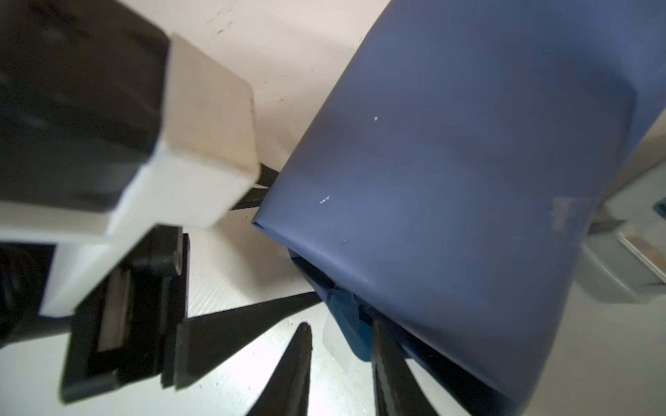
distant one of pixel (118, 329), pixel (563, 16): pixel (563, 16)
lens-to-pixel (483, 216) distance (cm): 10
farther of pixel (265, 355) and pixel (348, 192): pixel (265, 355)
